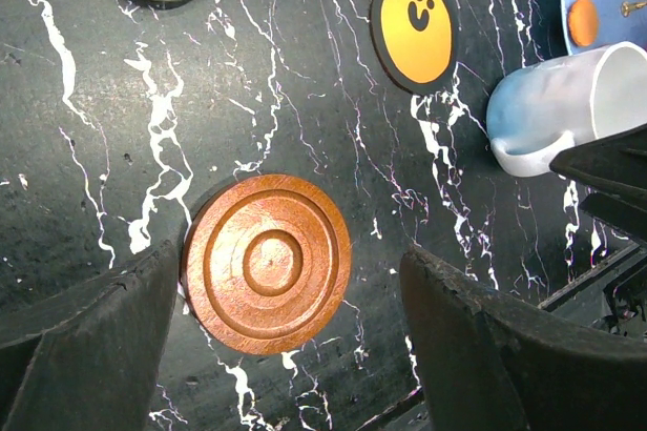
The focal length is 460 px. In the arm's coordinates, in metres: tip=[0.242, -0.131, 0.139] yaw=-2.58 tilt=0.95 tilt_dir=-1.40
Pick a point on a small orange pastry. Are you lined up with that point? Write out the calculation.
Small orange pastry: at (582, 12)
Where the gripper would land, going straight down: (191, 225)
Gap right in the picture ≈ 0.348 m
Gap up in the picture ≈ 0.177 m
Picture right, in the arm's axes = (cos(yaw), sin(yaw)) = (cos(-2.58), sin(-2.58)) = (-0.846, -0.533)
Picture up, in the arm's axes = (-sin(yaw), cos(yaw)) = (0.533, -0.846)
Move = gap right * picture right + gap up * picture up = 0.348 * (-0.846, -0.533) + 0.177 * (0.533, -0.846) = (-0.200, -0.335) m
Target = tip + move = (0.242, -0.131) + (-0.200, -0.335) = (0.042, -0.466) m
Distance to move = sqrt((-0.200)^2 + (-0.335)^2) = 0.390 m
Lined up (within 0.02 m)? 0.390 >= 0.02, so no
